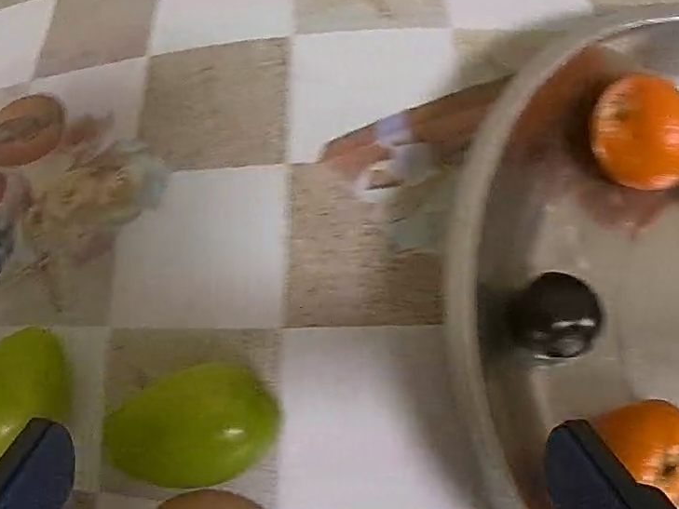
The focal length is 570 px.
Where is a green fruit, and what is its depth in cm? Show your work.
Position in the image: (201, 422)
Endpoints: (159, 379), (225, 481)
Span in pixels = sqrt((225 - 159)**2 + (481 - 379)**2) = 121 px
Physical span ~ 3.5 cm
Depth = focal length * physical span / span in pixels = 570 * 3.5 / 121 = 16.5 cm
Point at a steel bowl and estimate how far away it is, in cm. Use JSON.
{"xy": [661, 259], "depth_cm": 17.3}
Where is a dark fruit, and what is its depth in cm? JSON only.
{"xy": [558, 314], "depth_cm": 15.6}
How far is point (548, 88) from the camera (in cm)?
17.1
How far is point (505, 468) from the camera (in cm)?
13.5
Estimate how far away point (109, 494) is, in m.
0.181
